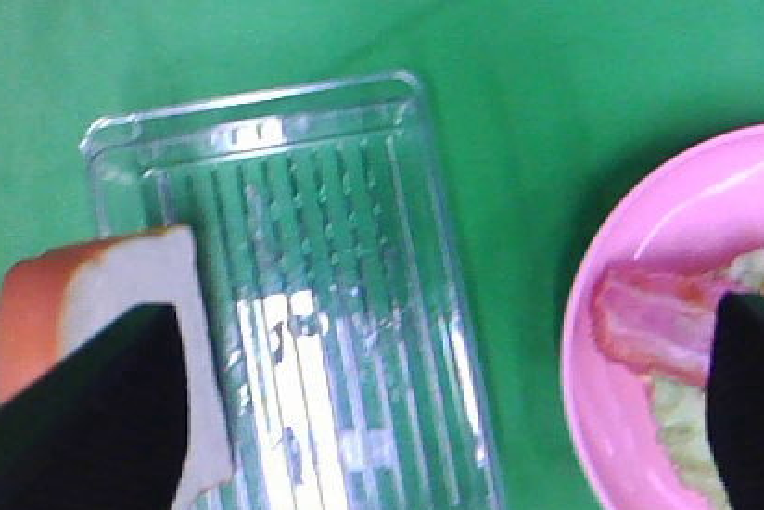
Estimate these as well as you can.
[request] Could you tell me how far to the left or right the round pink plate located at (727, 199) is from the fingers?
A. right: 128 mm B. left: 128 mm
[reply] A
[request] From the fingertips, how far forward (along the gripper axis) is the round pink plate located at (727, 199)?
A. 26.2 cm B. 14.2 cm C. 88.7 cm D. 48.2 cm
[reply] A
